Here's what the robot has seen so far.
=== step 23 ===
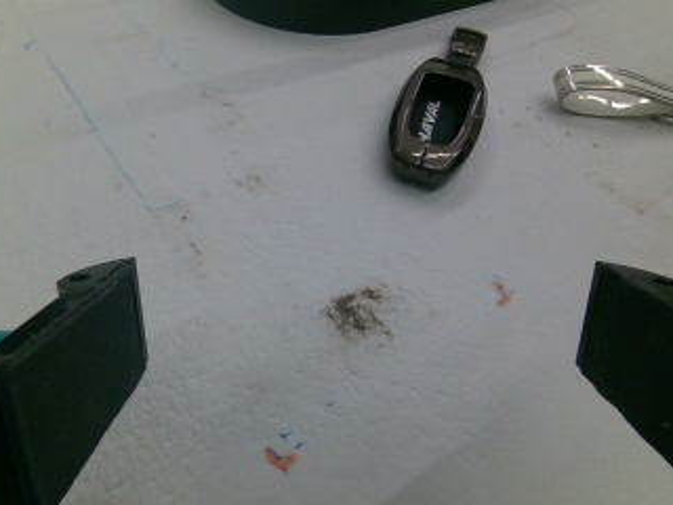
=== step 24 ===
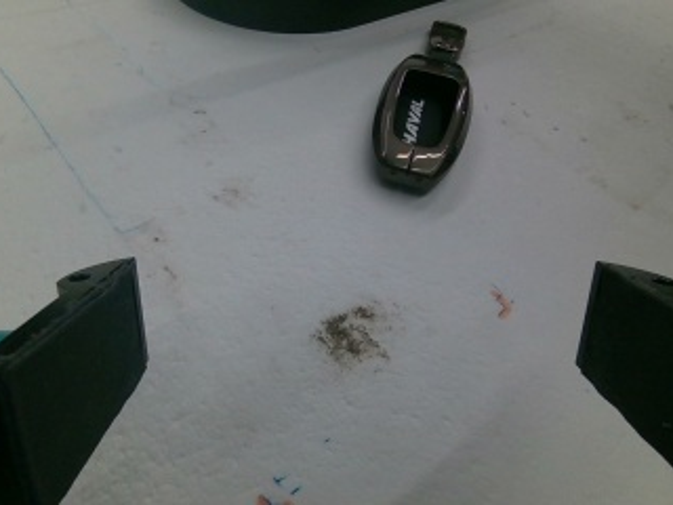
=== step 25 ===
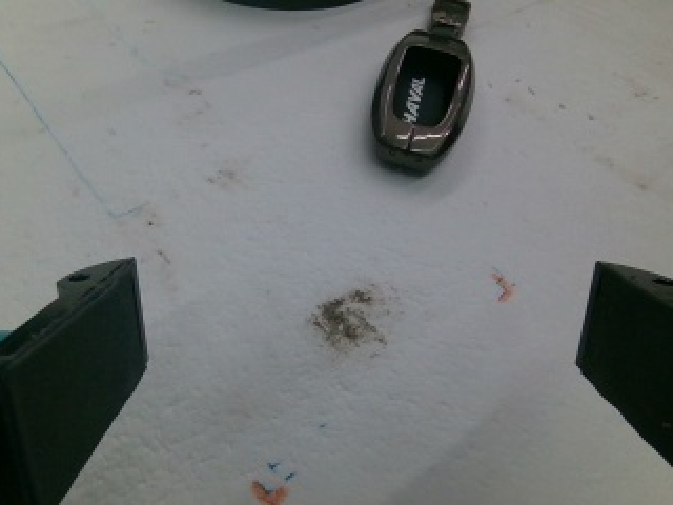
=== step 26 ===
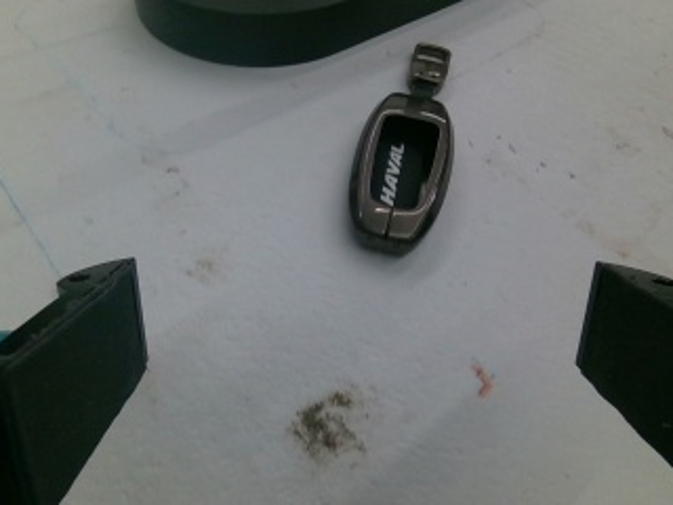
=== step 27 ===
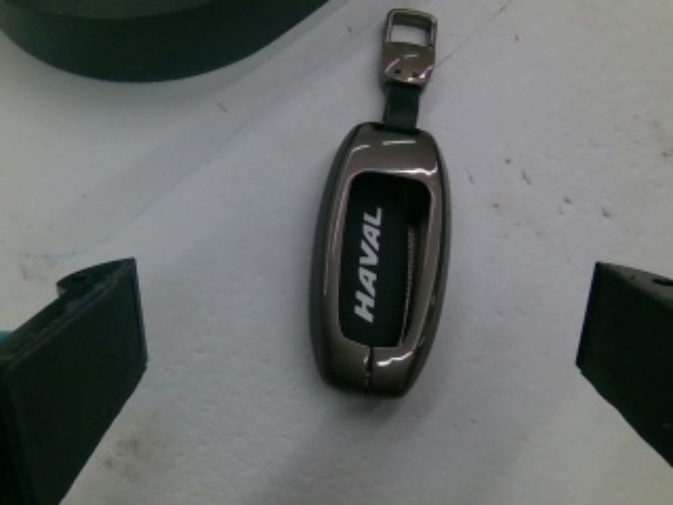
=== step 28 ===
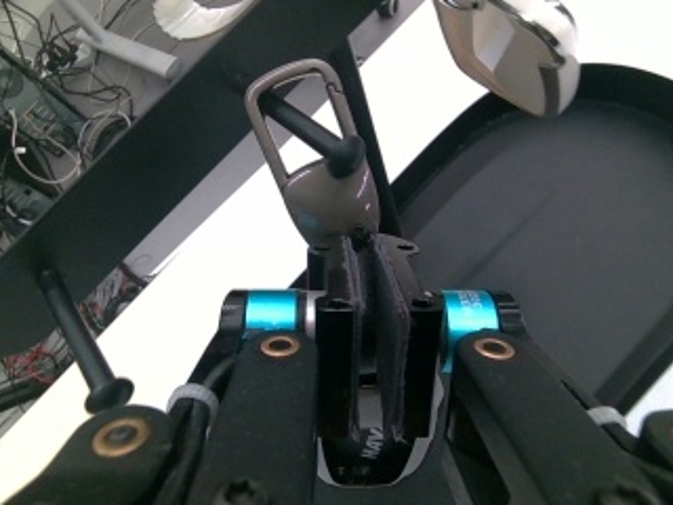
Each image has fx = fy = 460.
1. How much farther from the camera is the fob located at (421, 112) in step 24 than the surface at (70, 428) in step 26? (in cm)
14.8
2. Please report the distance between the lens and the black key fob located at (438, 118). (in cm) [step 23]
21.8
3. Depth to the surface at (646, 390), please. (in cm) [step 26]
8.2
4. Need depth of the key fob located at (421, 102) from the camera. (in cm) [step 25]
19.8
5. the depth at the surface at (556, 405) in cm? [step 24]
14.4
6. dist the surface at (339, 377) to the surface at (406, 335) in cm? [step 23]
2.9
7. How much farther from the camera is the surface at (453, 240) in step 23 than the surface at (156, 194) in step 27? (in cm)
2.9
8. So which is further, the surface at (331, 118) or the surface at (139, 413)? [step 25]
surface at (331, 118)
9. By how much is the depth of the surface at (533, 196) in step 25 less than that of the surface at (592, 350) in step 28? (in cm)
4.2
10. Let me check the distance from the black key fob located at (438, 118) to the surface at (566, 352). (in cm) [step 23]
11.7
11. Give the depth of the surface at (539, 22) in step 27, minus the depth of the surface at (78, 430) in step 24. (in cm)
13.6
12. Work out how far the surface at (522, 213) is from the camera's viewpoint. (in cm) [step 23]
20.3
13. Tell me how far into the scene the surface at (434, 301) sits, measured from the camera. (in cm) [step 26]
17.7
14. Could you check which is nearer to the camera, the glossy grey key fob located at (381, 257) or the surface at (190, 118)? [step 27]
glossy grey key fob located at (381, 257)
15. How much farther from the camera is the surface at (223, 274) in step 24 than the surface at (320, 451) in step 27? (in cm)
2.4
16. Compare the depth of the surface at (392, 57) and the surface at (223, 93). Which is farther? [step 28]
surface at (392, 57)
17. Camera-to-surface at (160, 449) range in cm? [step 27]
13.0
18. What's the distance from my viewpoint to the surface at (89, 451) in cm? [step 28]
5.3
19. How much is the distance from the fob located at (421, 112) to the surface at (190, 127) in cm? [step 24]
10.6
